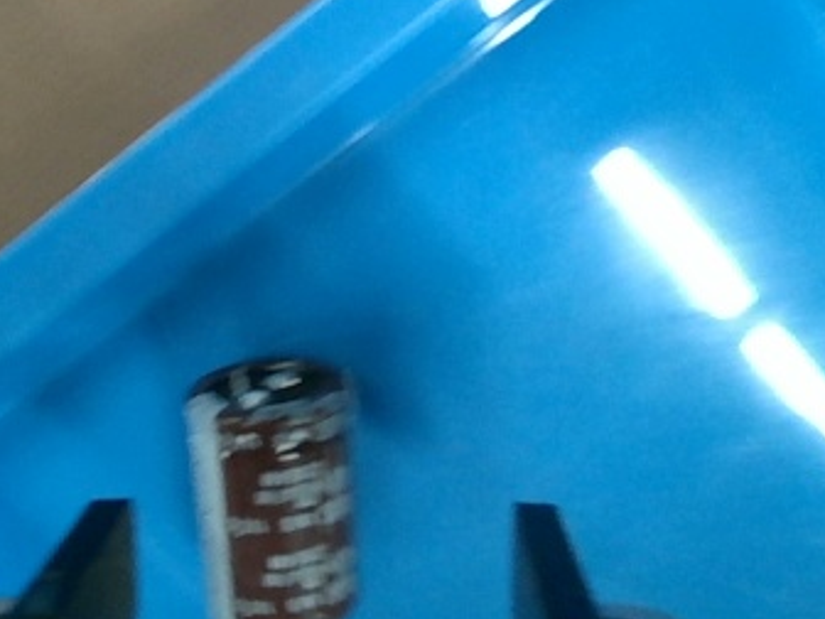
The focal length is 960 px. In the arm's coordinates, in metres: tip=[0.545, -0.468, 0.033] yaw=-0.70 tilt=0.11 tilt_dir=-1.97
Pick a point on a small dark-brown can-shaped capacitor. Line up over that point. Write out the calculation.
Small dark-brown can-shaped capacitor: at (266, 418)
Where the gripper would land: (323, 542)
Gap right in the picture ≈ -0.010 m
Gap up in the picture ≈ 0.024 m
Picture right, in the arm's axes = (cos(yaw), sin(yaw)) = (cos(-0.70), sin(-0.70)) = (0.765, -0.644)
Picture up, in the arm's axes = (-sin(yaw), cos(yaw)) = (0.644, 0.765)
Move = gap right × picture right + gap up × picture up = -0.010 × (0.765, -0.644) + 0.024 × (0.644, 0.765) = (0.008, 0.025) m
Target = tip + move = (0.545, -0.468) + (0.008, 0.025) = (0.553, -0.443) m
Distance to move = √(0.008² + 0.025²) = 0.026 m
Lined up before moving (within 0.02 m)? 0.026 ≥ 0.02, so no
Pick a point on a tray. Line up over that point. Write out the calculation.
Tray: at (703, 185)
Where the gripper would land: (323, 542)
Gap right in the picture ≈ 0.075 m
Gap up in the picture ≈ 0.063 m
Picture right, in the arm's axes = (cos(yaw), sin(yaw)) = (cos(-0.70), sin(-0.70)) = (0.765, -0.644)
Picture up, in the arm's axes = (-sin(yaw), cos(yaw)) = (0.644, 0.765)
Move = gap right × picture right + gap up × picture up = 0.075 × (0.765, -0.644) + 0.063 × (0.644, 0.765) = (0.098, 0.000) m
Target = tip + move = (0.545, -0.468) + (0.098, 0.000) = (0.643, -0.468) m
Distance to move = √(0.098² + 0.000²) = 0.098 m
Lined up before moving (within 0.02 m)? 0.098 ≥ 0.02, so no
